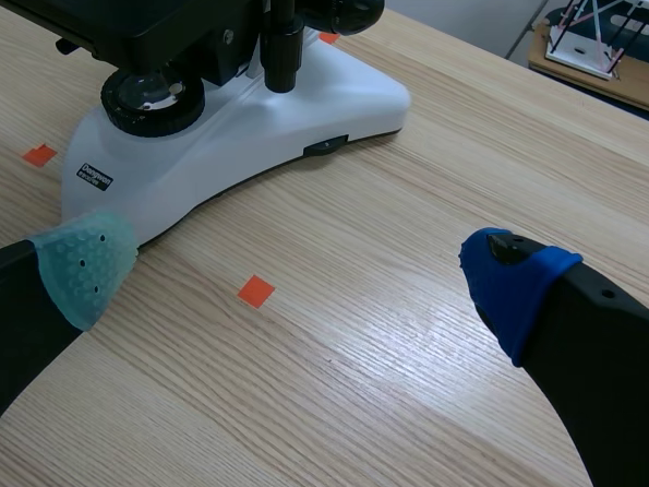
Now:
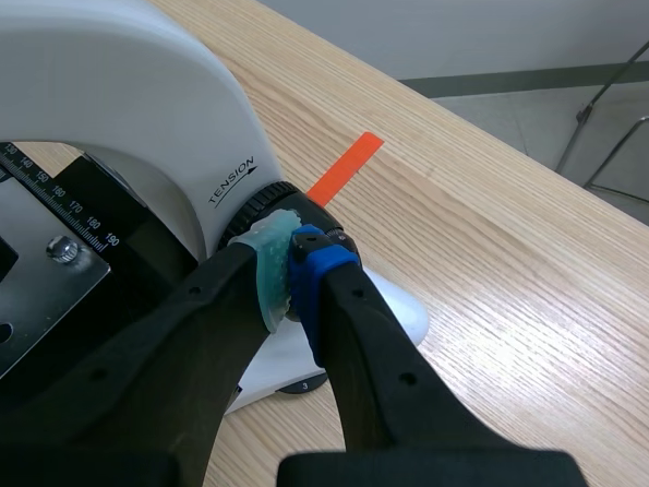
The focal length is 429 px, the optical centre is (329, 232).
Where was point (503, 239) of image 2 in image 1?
[447, 80]
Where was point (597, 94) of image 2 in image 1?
hidden
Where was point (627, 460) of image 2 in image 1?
[553, 191]
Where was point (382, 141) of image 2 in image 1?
hidden
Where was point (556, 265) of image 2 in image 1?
[486, 93]
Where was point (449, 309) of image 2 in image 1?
[419, 117]
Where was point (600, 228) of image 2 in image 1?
[509, 74]
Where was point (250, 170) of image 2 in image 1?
out of view
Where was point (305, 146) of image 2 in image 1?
hidden
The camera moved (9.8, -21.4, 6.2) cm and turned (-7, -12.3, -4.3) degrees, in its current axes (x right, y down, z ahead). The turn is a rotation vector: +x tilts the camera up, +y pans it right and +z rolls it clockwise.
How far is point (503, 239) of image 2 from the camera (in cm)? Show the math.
Same point in image 1: (447, 80)
Lens distortion: small
Without the rotation = (447, 80) rotated by (7, 12.3, 4.3) degrees = (580, 15)
Parallax in y = 15 - 239 = -224 px
Pixels from centre = 15 - 232 = -217 px
Depth = (focal length * move down - pixels from centre * move ahead) / parallax = (429 * (-21.4) - (-217) * 6.2) / (-224) = (-9180.6 - (-1345.4)) / (-224) = -7835.2 / (-224) = 35.0 cm
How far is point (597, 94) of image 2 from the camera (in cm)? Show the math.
Same point in image 1: hidden, so can't triangulate
Depth ≈ 151.3 cm
